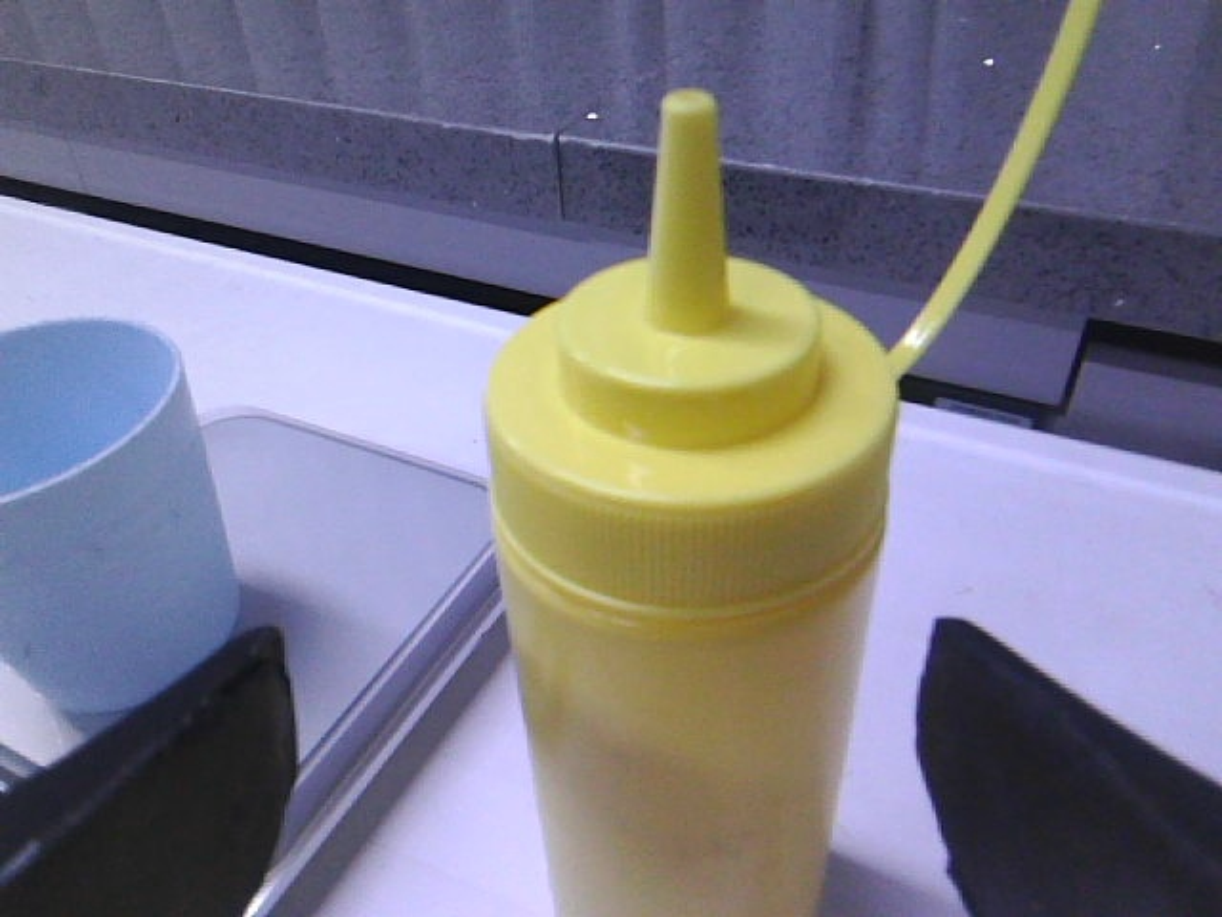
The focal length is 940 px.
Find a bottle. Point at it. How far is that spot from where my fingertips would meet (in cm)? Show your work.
Where the fingertips would meet: pixel (629, 694), depth: about 11.7 cm
Bottle: pixel (688, 575), depth: about 12.9 cm
Forward = object depth - fingertip depth = 12.9 - 11.7 = 1.2 cm
Right of the fingertips: about 0.8 cm
Down from the fingertips: about -1.3 cm
Distance = sqrt(forward^2 + right^2 + down^2) = sqrt(1.2^2 + 0.8^2 + (-1.3)^2) = 1.9 cm
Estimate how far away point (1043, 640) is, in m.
0.30
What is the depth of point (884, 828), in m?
0.25
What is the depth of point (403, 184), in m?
0.46
